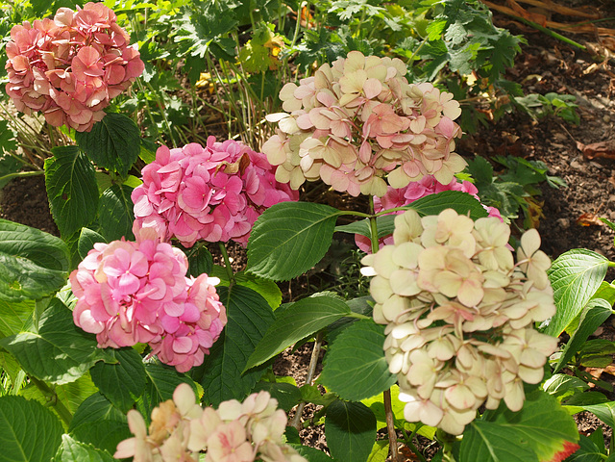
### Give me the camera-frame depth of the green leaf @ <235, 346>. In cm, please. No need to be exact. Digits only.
81

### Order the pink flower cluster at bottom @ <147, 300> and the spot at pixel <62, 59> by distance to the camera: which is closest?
pink flower cluster at bottom @ <147, 300>

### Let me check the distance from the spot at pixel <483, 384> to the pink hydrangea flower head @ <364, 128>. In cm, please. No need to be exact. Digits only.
23

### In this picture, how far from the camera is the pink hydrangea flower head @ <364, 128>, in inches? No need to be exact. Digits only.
28

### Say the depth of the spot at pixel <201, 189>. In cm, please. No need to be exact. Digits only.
76

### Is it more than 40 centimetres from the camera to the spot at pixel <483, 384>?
Yes

